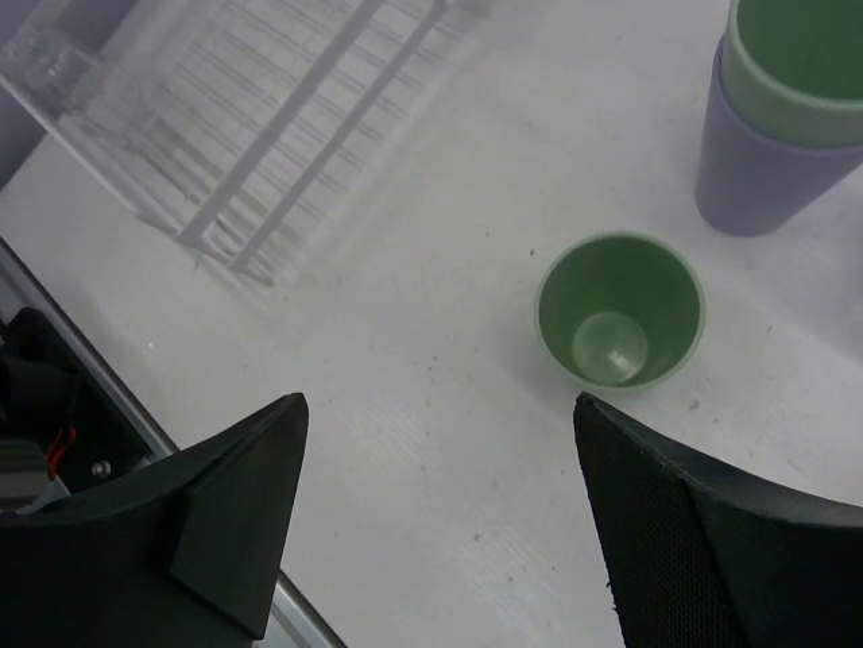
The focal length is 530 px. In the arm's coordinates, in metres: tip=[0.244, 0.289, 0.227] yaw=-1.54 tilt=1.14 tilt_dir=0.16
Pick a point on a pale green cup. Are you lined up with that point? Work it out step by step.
Pale green cup: at (622, 313)
Where the gripper would land if lowered vertically: (531, 436)
Gap right in the image ≈ 0.062 m
Gap up in the image ≈ 0.076 m
Image right, in the arm's axes = (cos(yaw), sin(yaw)) = (cos(-1.54), sin(-1.54)) = (0.031, -1.000)
Image up, in the arm's axes = (-sin(yaw), cos(yaw)) = (1.000, 0.031)
Move = gap right * image right + gap up * image up = 0.062 * (0.031, -1.000) + 0.076 * (1.000, 0.031) = (0.078, -0.060) m
Target = tip + move = (0.244, 0.289) + (0.078, -0.060) = (0.322, 0.229) m
Length of the move = sqrt(0.078^2 + (-0.060)^2) = 0.098 m
Lined up (within 0.02 m)? 0.098 >= 0.02, so no
